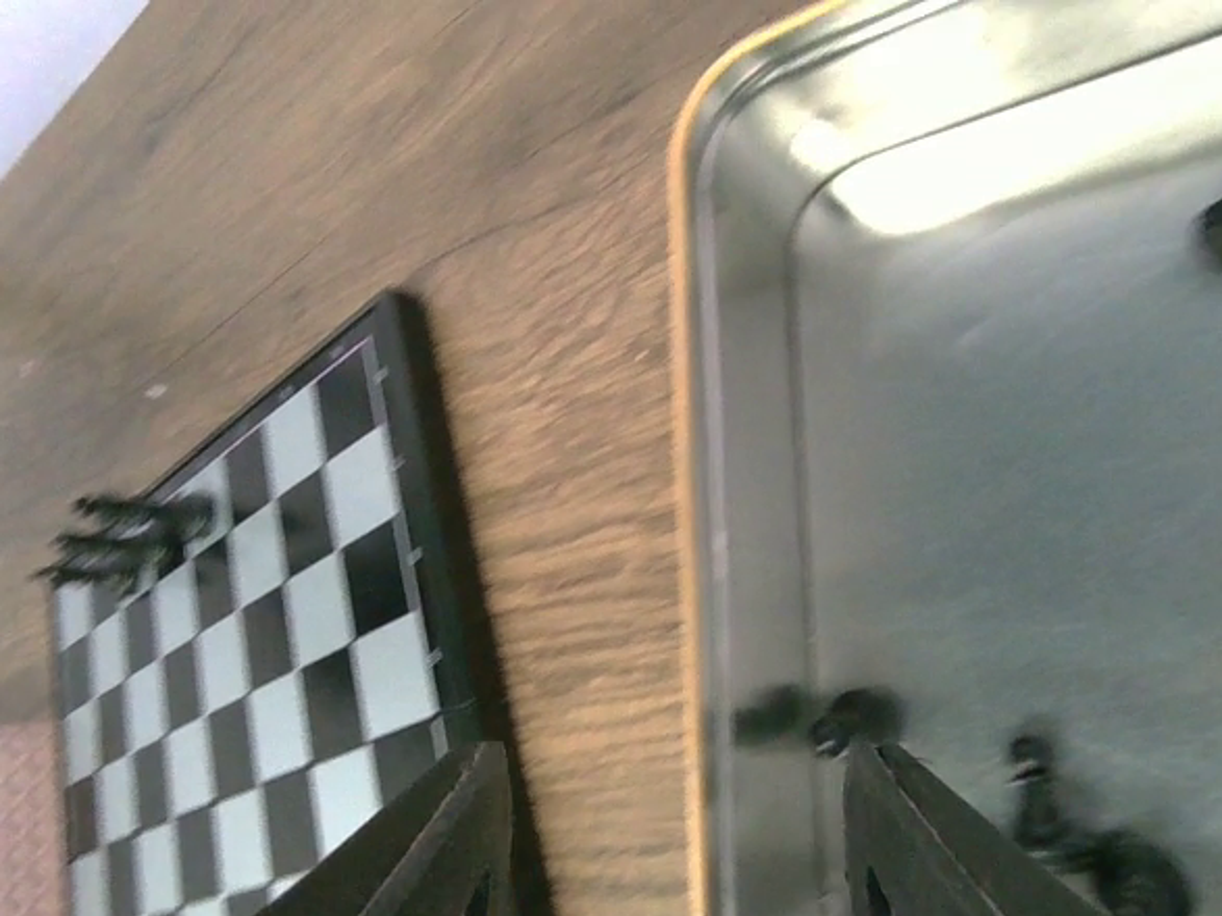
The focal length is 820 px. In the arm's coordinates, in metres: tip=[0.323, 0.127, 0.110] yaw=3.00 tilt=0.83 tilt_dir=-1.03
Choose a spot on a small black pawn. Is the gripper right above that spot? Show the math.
Small black pawn: pixel (1139, 883)
Spot straight below the gripper: (923, 726)
Gap right in the image ≈ 0.038 m
Gap up in the image ≈ -0.024 m
Image right, in the arm's axes = (cos(yaw), sin(yaw)) = (cos(3.00), sin(3.00)) = (-0.990, 0.141)
Image up, in the arm's axes = (-sin(yaw), cos(yaw)) = (-0.141, -0.990)
Move = gap right × image right + gap up × image up = 0.038 × (-0.990, 0.141) + (-0.024) × (-0.141, -0.990) = (-0.034, 0.029) m
Target = tip + move = (0.323, 0.127) + (-0.034, 0.029) = (0.289, 0.156) m
Length of the move = √((-0.034)² + 0.029²) = 0.045 m
Lined up (within 0.02 m)? 0.045 ≥ 0.02, so no
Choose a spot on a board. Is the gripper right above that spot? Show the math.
Board: pixel (257, 698)
Spot straight below the gripper: (923, 726)
Gap right in the image ≈ -0.234 m
Gap up in the image ≈ -0.004 m
Image right, in the arm's axes = (cos(yaw), sin(yaw)) = (cos(3.00), sin(3.00)) = (-0.990, 0.141)
Image up, in the arm's axes = (-sin(yaw), cos(yaw)) = (-0.141, -0.990)
Move = gap right × image right + gap up × image up = -0.234 × (-0.990, 0.141) + (-0.004) × (-0.141, -0.990) = (0.232, -0.029) m
Target = tip + move = (0.323, 0.127) + (0.232, -0.029) = (0.555, 0.098) m
Length of the move = √(0.232² + (-0.029)²) = 0.234 m
Lined up (within 0.02 m)? 0.234 ≥ 0.02, so no
